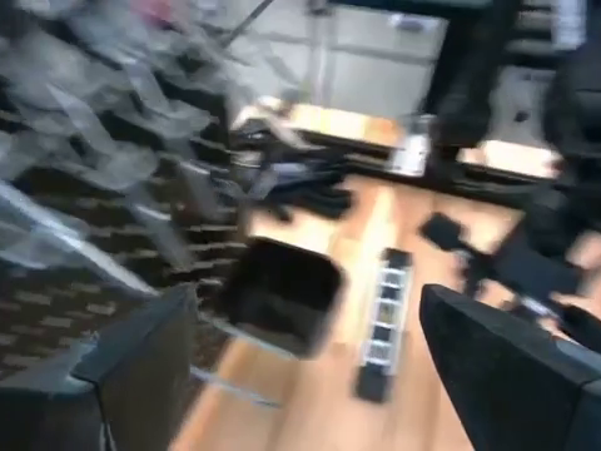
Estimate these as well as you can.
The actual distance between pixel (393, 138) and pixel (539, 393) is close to 76 cm.
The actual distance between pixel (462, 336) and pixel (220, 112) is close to 30 cm.
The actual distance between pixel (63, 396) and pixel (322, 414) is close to 47 cm.
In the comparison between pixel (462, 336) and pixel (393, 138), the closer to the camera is pixel (462, 336).
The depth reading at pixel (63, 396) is 5 cm.
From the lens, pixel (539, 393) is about 7 cm away.
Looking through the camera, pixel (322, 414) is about 47 cm away.
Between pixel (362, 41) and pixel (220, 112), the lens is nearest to pixel (220, 112).
